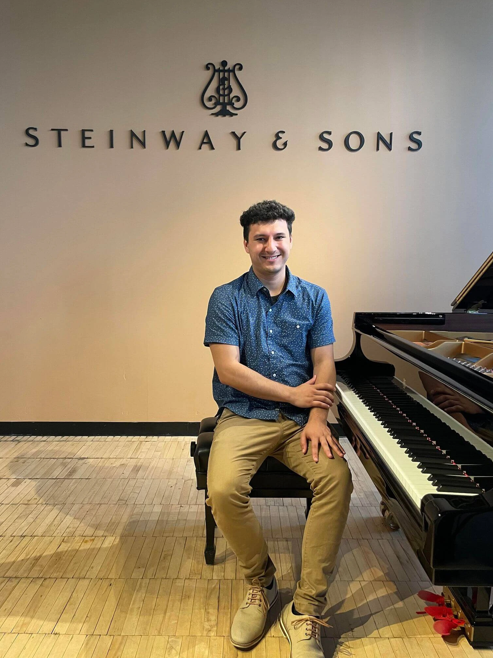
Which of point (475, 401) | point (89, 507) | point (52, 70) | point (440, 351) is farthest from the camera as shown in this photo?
point (52, 70)

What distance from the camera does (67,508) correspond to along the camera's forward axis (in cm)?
270

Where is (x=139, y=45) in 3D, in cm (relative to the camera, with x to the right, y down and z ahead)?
(-69, -182, 346)

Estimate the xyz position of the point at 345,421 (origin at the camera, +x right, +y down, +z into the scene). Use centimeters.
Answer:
(40, 37, 217)

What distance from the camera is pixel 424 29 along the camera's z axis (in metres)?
3.40

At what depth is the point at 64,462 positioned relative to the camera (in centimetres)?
331

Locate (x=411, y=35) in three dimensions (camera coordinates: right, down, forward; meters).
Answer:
(1.04, -1.86, 3.41)

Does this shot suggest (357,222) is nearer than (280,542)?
No

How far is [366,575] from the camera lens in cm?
214

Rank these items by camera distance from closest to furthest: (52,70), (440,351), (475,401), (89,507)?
1. (475,401)
2. (440,351)
3. (89,507)
4. (52,70)

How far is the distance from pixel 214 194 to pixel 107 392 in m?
1.55

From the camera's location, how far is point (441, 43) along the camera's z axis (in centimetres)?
341

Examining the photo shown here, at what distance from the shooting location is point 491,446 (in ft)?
4.41

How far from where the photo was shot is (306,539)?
1.77 m

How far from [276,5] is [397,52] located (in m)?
0.82

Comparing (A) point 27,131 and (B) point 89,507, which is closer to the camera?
(B) point 89,507

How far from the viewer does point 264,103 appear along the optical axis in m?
3.49

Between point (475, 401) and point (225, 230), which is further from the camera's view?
point (225, 230)

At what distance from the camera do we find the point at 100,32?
11.3 ft

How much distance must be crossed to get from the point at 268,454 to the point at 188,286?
187cm

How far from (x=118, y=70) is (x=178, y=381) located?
6.83 feet

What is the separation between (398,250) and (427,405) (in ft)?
6.75

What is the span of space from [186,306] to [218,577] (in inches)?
76.8
